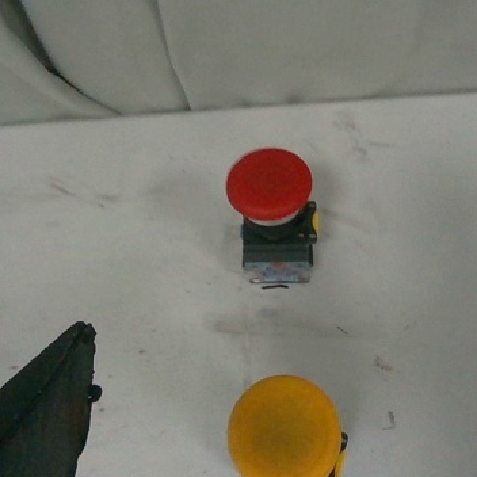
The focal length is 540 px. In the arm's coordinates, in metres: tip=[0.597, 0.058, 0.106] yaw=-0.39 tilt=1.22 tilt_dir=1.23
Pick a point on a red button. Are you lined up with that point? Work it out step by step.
Red button: at (268, 186)
Going straight down, the gripper lands at: (309, 458)
Offset right in the picture ≈ -0.011 m
Offset up in the picture ≈ 0.109 m
Picture right, in the arm's axes = (cos(yaw), sin(yaw)) = (cos(-0.39), sin(-0.39)) = (0.925, -0.380)
Picture up, in the arm's axes = (-sin(yaw), cos(yaw)) = (0.380, 0.925)
Move = offset right · picture right + offset up · picture up = -0.011 · (0.925, -0.380) + 0.109 · (0.380, 0.925) = (0.031, 0.105) m
Goal = tip + move = (0.597, 0.058) + (0.031, 0.105) = (0.628, 0.163) m
Distance to move = √(0.031² + 0.105²) = 0.109 m
Lined up (within 0.02 m)? 0.109 ≥ 0.02, so no
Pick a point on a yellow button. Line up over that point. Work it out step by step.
Yellow button: at (283, 426)
Going straight down, the gripper lands at: (309, 458)
Offset right in the picture ≈ -0.007 m
Offset up in the picture ≈ 0.010 m
Picture right, in the arm's axes = (cos(yaw), sin(yaw)) = (cos(-0.39), sin(-0.39)) = (0.925, -0.380)
Picture up, in the arm's axes = (-sin(yaw), cos(yaw)) = (0.380, 0.925)
Move = offset right · picture right + offset up · picture up = -0.007 · (0.925, -0.380) + 0.010 · (0.380, 0.925) = (-0.003, 0.012) m
Goal = tip + move = (0.597, 0.058) + (-0.003, 0.012) = (0.594, 0.070) m
Distance to move = √((-0.003)² + 0.012²) = 0.012 m
Lined up to begin with (within 0.02 m)? 0.012 < 0.02, so yes
